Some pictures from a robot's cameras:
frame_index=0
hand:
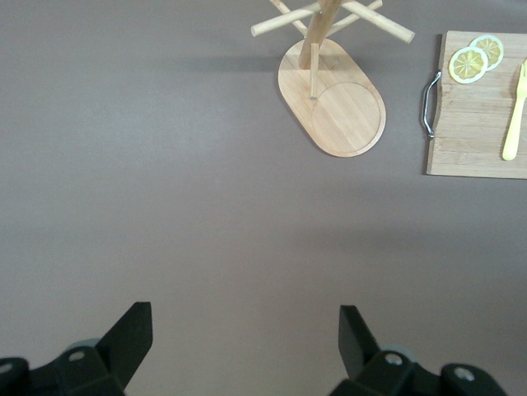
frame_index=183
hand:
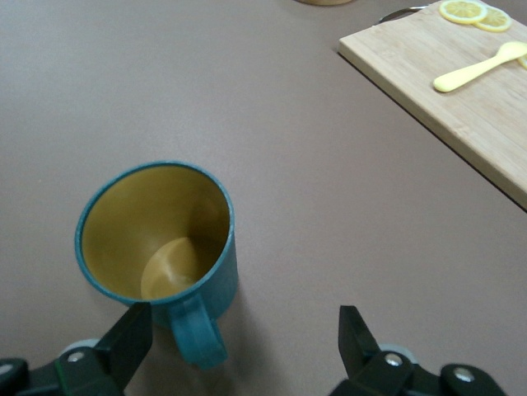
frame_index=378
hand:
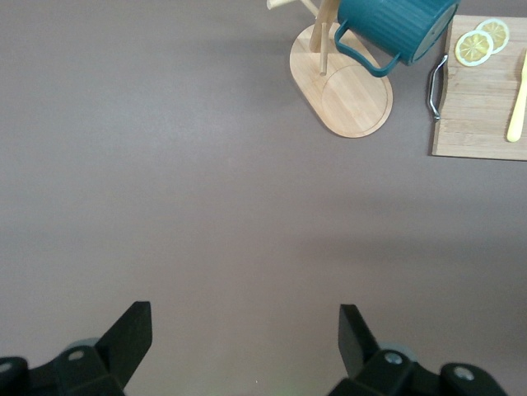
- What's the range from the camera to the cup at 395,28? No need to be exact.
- ~0.31 m
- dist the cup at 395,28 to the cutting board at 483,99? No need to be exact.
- ~0.36 m
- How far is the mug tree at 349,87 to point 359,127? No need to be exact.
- ~0.07 m
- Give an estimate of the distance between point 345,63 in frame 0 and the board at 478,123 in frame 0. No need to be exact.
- ~0.25 m
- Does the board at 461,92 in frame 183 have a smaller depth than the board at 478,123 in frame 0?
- Yes
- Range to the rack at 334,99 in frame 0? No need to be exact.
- ~0.55 m
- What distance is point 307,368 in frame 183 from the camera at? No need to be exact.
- ~0.22 m
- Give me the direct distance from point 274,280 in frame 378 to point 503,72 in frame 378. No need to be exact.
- ~0.56 m
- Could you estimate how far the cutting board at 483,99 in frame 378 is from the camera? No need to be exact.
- ~0.56 m
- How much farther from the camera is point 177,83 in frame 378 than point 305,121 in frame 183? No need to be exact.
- 0.25 m
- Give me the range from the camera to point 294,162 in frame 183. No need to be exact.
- ~0.31 m
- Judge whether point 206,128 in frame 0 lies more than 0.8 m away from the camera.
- No
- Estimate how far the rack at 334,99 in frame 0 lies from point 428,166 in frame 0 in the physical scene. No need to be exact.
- ~0.21 m
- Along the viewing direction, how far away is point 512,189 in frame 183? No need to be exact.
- ~0.29 m
